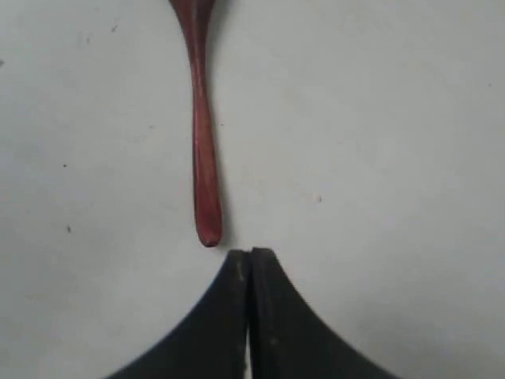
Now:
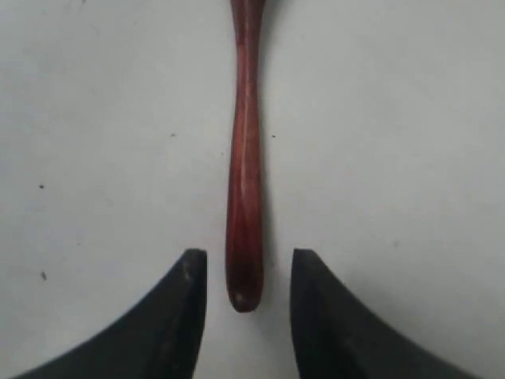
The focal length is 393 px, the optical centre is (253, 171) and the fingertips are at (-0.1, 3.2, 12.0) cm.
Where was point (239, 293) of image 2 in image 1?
[205, 234]
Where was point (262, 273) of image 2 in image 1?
[221, 219]
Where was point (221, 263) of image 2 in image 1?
[192, 214]
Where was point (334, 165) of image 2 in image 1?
[269, 144]
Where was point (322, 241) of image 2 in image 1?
[265, 200]
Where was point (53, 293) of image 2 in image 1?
[75, 242]
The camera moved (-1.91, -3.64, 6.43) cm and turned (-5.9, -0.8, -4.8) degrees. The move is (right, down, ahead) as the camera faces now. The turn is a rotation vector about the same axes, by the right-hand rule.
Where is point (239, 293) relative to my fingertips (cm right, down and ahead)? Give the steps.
Same point in image 1: (205, 234)
Lens distortion: small
Without the rotation = (205, 234) rotated by (5.9, 0.8, 4.8) degrees = (208, 189)
Disparity in y = 189 - 293 = -104 px
Pixels from centre = 189 - 171 = 18 px
Depth = (focal length * move down - pixels from centre * move ahead) / disparity = (393 * (-3.64) - 18 * 6.43) / (-104) = (-1430.52 - 115.74) / (-104) = -1546.26 / (-104) = 14.9 cm
Right of the camera = (x - centre x) * depth / focal length = (239 - 253) * 14.9 / 393 = -0.5 cm
Down from the camera = (y - centre y) * depth / focal length = (293 - 171) * 14.9 / 393 = 4.6 cm
From the fingertips = (right, down, depth) - fingertips = (-0.5, 4.6, 14.9) - (-0.1, 3.2, 12.0) = (-0.4, 1.4, 2.9) cm
If I closed now, would that point be between the fingertips? no
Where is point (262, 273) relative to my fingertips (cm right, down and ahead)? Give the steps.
Same point in image 1: (221, 219)
Lens distortion: small
Without the rotation = (221, 219) rotated by (5.9, 0.8, 4.8) degrees = (225, 176)
Disparity in y = 176 - 273 = -97 px
Pixels from centre = 176 - 171 = 5 px
Depth = (focal length * move down - pixels from centre * move ahead) / disparity = (393 * (-3.64) - 5 * 6.43) / (-97) = (-1430.52 - 32.15) / (-97) = -1462.67 / (-97) = 15.1 cm
Right of the camera = (x - centre x) * depth / focal length = (262 - 253) * 15.1 / 393 = 0.3 cm
Down from the camera = (y - centre y) * depth / focal length = (273 - 171) * 15.1 / 393 = 3.9 cm
From the fingertips = (right, down, depth) - fingertips = (0.3, 3.9, 15.1) - (-0.1, 3.2, 12.0) = (0.4, 0.7, 3.1) cm
If I closed now, would that point be between the fingertips? no
